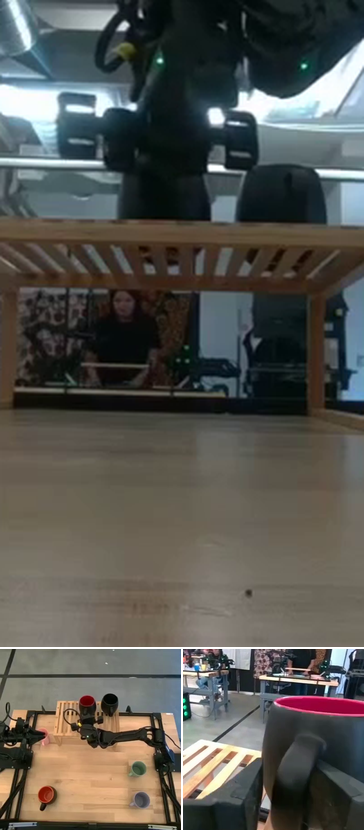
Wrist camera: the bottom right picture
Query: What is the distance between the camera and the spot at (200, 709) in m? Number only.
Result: 3.54
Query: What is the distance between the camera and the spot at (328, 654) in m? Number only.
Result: 3.38
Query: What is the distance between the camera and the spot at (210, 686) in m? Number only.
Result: 3.00
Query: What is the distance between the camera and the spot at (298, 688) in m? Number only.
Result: 2.88
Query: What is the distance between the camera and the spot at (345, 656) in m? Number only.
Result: 3.32
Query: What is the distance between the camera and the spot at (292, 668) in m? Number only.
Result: 2.68
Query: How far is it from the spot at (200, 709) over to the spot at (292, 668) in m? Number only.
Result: 2.12
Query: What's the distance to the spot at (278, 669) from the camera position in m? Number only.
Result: 3.02
